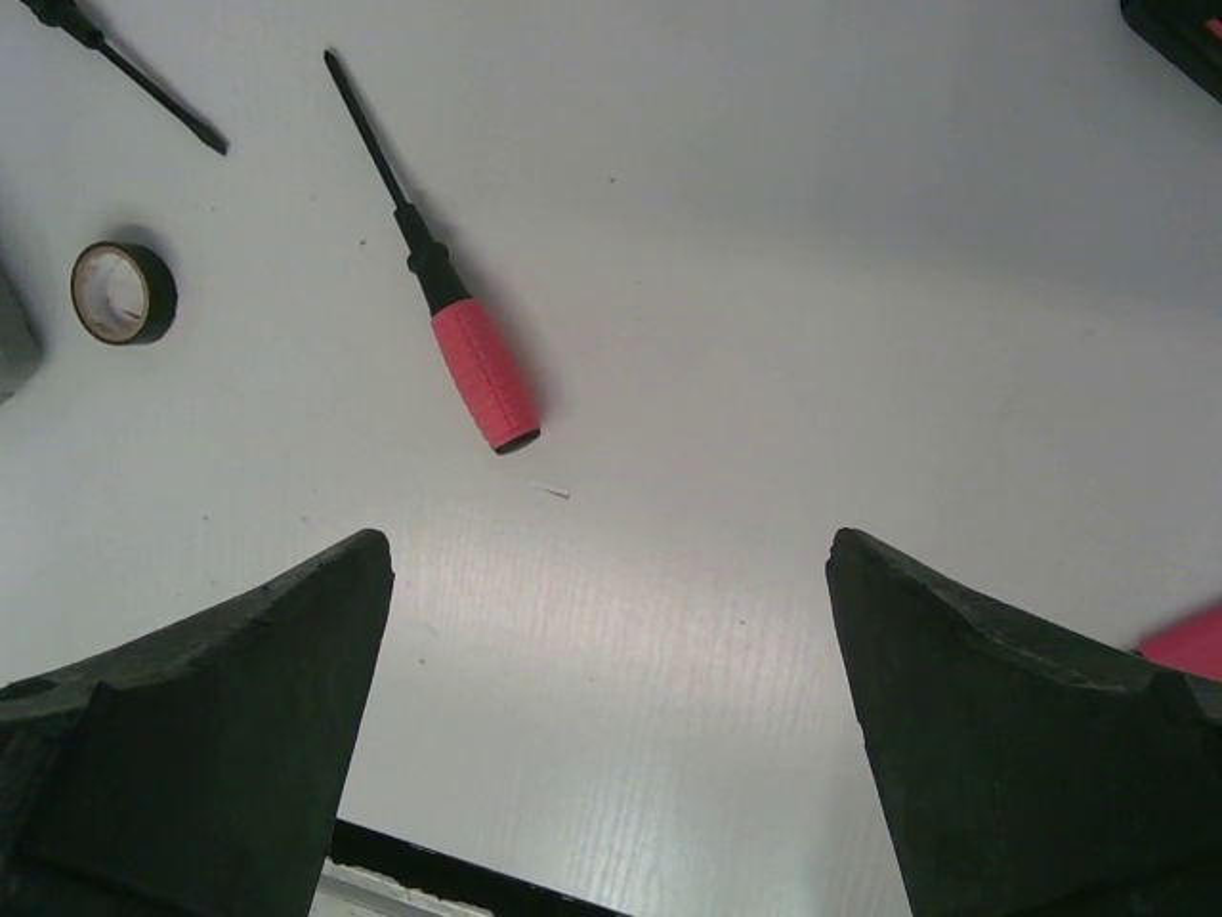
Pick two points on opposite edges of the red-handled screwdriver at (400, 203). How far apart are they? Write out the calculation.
Physical size ~ 16.2 cm
Opposite edges: (325, 52), (521, 445)
Apparent size = sqrt((521 - 325)**2 + (445 - 52)**2) = 439 px
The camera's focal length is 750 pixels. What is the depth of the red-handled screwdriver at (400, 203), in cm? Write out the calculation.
Distance = focal length * physical size / apparent size = 750 * 16.2 / 439 = 27.7 cm
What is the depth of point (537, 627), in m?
0.297
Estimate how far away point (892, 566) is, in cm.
11.9
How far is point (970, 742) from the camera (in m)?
0.091
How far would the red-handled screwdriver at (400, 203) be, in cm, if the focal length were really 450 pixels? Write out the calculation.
Distance = focal length * physical size / apparent size = 450 * 16.2 / 439 = 16.6 cm
